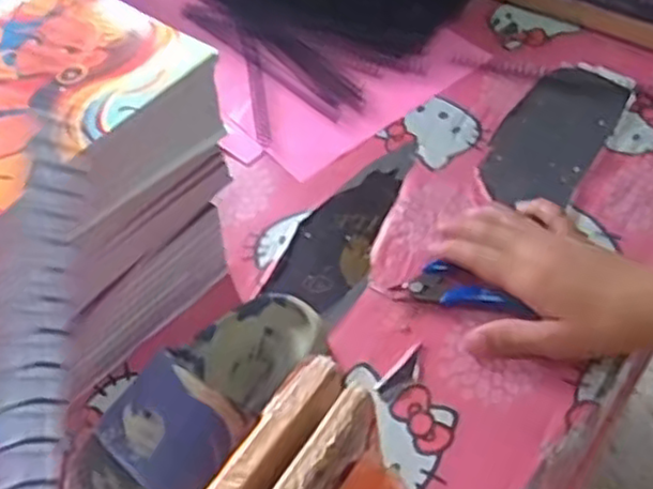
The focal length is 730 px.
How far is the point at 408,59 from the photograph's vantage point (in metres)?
0.637

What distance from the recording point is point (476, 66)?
24.50 inches

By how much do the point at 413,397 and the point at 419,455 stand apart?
3.5 cm

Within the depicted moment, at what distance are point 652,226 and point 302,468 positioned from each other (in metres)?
0.316

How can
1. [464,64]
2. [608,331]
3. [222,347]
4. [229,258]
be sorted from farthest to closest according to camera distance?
1. [464,64]
2. [229,258]
3. [222,347]
4. [608,331]

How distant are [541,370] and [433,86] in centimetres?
27.1

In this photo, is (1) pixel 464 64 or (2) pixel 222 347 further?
(1) pixel 464 64

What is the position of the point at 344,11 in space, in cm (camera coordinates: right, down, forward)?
(1.6, -21.3, 65.3)

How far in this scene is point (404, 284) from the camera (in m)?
0.495

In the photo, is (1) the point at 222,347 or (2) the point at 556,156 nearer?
(1) the point at 222,347

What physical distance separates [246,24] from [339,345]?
1.142 ft

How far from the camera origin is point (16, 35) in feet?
1.423

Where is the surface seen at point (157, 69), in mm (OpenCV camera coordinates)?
(-94, -99, 408)

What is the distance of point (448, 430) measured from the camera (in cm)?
43.7

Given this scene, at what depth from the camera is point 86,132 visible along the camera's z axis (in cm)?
38.0

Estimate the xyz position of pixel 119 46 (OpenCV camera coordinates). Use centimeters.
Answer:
(-11.9, -11.5, 42.0)

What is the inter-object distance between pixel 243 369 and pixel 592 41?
1.378 feet

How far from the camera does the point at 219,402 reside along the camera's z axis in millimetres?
403

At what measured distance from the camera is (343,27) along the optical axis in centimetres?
65.3

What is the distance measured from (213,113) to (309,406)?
18.6 cm

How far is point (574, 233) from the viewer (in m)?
0.480

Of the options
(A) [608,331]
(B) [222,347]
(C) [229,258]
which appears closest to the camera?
(A) [608,331]

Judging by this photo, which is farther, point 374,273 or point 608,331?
point 374,273
